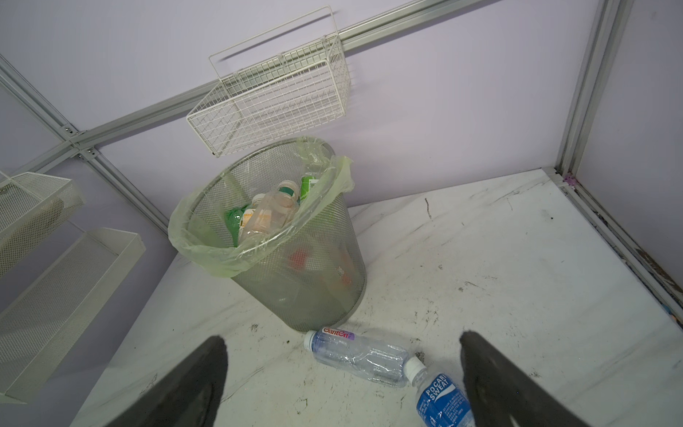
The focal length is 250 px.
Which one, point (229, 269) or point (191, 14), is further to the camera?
point (191, 14)

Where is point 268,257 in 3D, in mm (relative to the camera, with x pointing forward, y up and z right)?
(314, -52, -93)

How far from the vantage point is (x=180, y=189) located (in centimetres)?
75.7

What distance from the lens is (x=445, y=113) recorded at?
546 millimetres

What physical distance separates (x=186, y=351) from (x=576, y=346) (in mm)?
736

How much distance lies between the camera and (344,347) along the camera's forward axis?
0.418 m

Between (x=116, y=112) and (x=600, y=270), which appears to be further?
(x=116, y=112)

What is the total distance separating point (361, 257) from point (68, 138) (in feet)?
2.632

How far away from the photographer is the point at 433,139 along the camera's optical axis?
1.934ft

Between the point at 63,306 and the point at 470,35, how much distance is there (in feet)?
3.385

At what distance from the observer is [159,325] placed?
65.3 centimetres

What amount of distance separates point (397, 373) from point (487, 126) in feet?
1.691

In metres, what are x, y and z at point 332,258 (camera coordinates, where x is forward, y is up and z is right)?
(0.392, -0.067, -0.015)

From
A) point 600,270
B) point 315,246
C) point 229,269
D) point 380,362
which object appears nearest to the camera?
point 229,269

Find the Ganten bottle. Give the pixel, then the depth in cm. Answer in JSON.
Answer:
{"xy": [358, 357], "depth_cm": 40.5}

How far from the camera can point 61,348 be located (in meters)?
0.479

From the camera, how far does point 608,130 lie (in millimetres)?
473

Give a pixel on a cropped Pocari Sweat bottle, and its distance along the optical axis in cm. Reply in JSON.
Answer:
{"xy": [441, 404], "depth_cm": 32.1}

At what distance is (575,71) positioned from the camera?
47.4 centimetres
